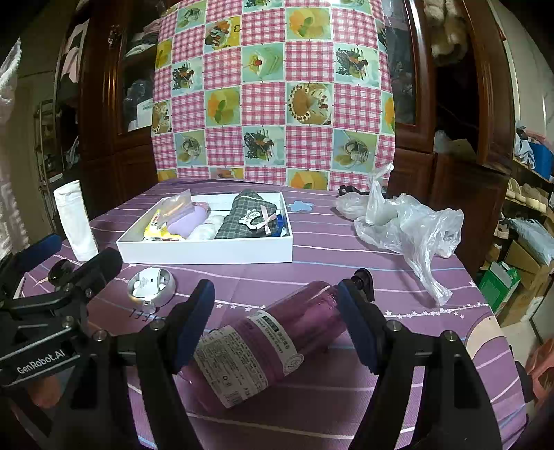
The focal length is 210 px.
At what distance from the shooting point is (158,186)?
66.8 centimetres

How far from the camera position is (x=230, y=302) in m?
0.222

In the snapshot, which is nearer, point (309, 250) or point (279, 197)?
point (309, 250)

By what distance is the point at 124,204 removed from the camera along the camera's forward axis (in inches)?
21.02

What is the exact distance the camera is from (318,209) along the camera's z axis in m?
0.458

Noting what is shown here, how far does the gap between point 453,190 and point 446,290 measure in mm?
514

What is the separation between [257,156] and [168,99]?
37.3 centimetres

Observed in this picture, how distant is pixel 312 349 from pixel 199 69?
27.84 inches

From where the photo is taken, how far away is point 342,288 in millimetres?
105

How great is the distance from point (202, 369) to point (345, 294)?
0.300 feet

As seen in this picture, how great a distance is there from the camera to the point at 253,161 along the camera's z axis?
1.954 feet

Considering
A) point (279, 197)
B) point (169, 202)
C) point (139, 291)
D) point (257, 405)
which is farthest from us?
point (279, 197)

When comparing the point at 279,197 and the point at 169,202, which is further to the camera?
the point at 279,197

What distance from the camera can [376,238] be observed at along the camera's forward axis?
29.6cm

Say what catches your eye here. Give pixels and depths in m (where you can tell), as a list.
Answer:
- crumpled clear plastic bag [405, 225]
- purple bottle [263, 341]: 0.120 m

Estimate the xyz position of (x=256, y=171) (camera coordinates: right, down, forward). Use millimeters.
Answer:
(-54, -167, 610)

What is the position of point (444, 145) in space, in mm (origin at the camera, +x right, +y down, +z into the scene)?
(549, -267, 486)

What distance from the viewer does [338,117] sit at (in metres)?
0.472
